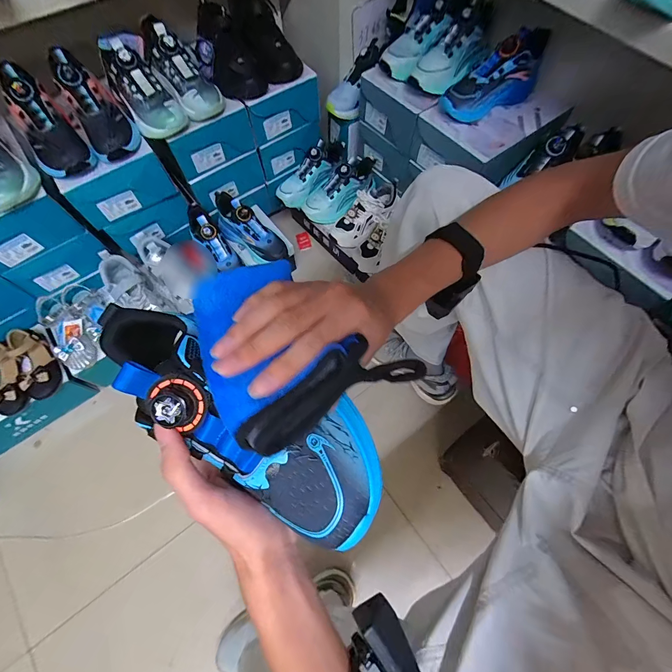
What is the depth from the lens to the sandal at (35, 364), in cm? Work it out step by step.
Edges: (20, 329), (44, 399)
True span parallel to the image plane ≈ 17.9 cm
Span in the image = √((44 − 20)² + (399 − 329)²) = 74 px
Focal length ≈ 320 px
Distance from the camera = focal length × true span / span in the image = 320 × 17.9 / 74 = 77.4 cm
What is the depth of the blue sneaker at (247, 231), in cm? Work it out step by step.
Edges: (215, 192), (281, 260)
True span parallel to the image plane ≈ 26.4 cm
Span in the image = √((281 − 215)² + (260 − 192)²) = 95 px
Distance from the camera = focal length × true span / span in the image = 320 × 26.4 / 95 = 88.9 cm
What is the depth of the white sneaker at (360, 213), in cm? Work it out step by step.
Edges: (390, 182), (342, 247)
True span parallel to the image plane ≈ 23.3 cm
Span in the image = √((390 − 342)² + (247 − 182)²) = 81 px
Distance from the camera = focal length × true span / span in the image = 320 × 23.3 / 81 = 92.0 cm
